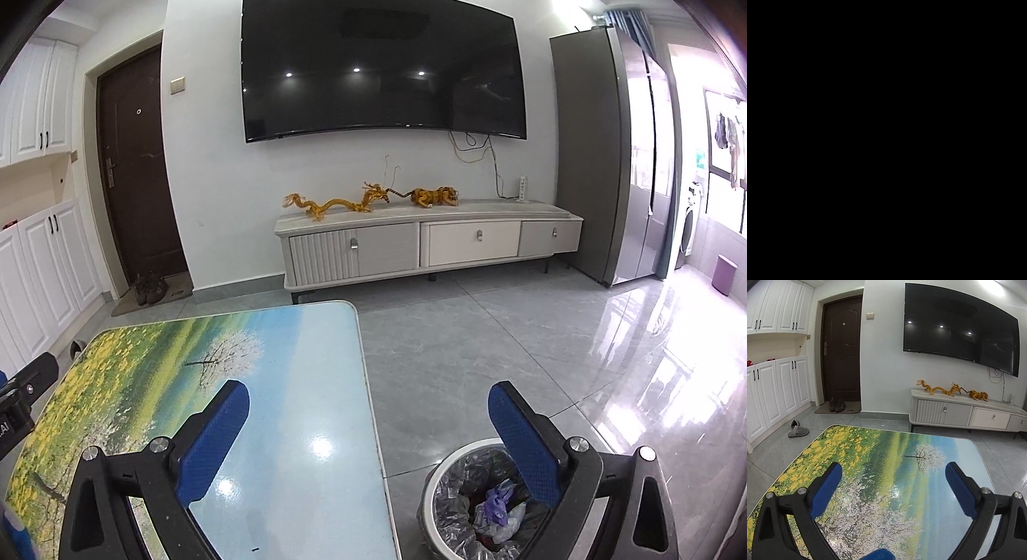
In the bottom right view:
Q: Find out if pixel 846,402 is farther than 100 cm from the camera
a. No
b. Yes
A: b
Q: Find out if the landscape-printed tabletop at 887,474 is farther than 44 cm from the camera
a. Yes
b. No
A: b
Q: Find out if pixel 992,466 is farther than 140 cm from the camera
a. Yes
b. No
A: b
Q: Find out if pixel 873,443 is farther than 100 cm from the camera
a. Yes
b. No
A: b
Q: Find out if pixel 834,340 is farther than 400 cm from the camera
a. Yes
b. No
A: b
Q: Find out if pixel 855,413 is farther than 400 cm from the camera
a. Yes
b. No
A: b
